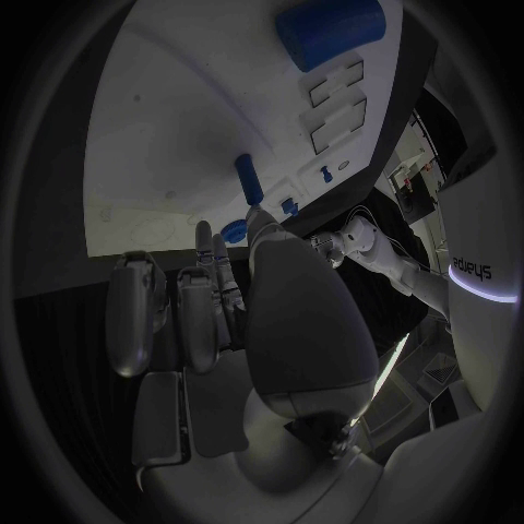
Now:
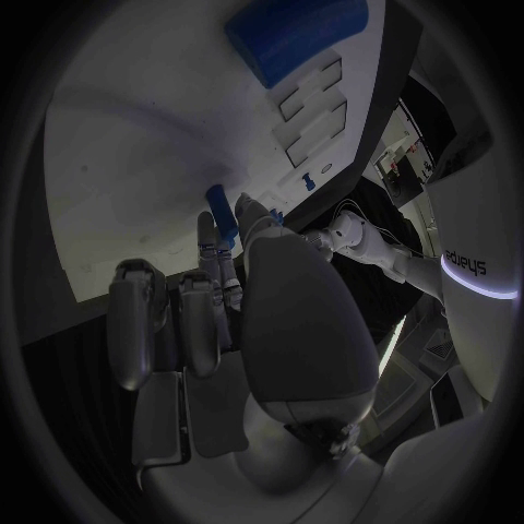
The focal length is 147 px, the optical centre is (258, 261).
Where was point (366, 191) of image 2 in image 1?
[378, 203]
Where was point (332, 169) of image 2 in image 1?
[348, 168]
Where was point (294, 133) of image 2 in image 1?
[319, 119]
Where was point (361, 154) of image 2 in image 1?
[376, 159]
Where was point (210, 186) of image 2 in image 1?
[240, 154]
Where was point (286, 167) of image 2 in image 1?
[307, 156]
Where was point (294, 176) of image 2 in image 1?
[313, 166]
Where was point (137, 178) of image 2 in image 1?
[179, 125]
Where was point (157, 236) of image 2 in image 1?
[183, 195]
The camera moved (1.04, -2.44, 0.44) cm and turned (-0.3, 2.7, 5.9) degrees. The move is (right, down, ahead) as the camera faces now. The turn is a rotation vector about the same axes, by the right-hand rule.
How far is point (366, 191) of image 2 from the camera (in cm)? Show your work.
In image 1: (378, 203)
Lens distortion: too large to triangulate
Depth: about 113.0 cm
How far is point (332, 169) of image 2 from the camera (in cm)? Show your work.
In image 1: (348, 168)
Lens distortion: too large to triangulate
Depth: about 23.7 cm
